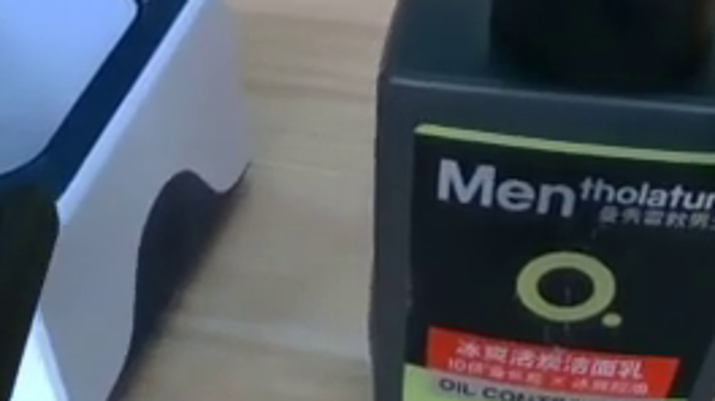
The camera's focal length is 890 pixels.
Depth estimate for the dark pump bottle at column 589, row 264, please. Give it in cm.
13.8
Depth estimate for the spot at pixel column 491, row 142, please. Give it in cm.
12.7
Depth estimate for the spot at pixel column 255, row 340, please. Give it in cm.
21.8
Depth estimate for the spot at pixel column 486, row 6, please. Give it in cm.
13.6
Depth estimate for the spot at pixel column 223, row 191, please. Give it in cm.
24.0
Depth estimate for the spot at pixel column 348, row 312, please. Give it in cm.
22.3
